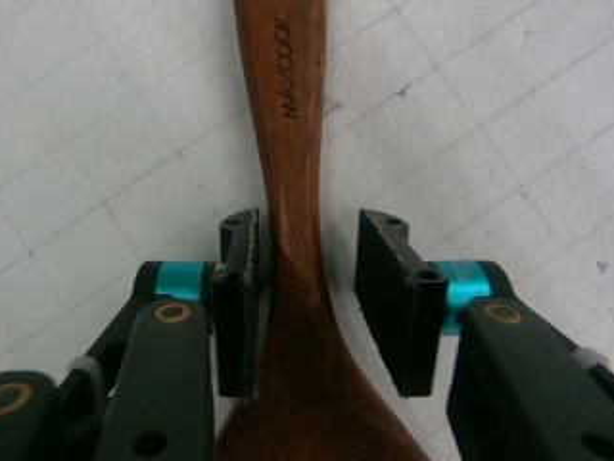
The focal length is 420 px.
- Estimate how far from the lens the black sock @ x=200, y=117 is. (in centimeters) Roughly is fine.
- This photo doesn't show any black sock.
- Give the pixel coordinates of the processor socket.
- I'd need a view that shows the processor socket, and this one doesn't.
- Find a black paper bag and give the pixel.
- I can't tell, because I don't see any black paper bag.
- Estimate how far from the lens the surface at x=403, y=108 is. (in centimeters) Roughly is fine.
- Estimated at 11cm.
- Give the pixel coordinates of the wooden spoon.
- x=292, y=145
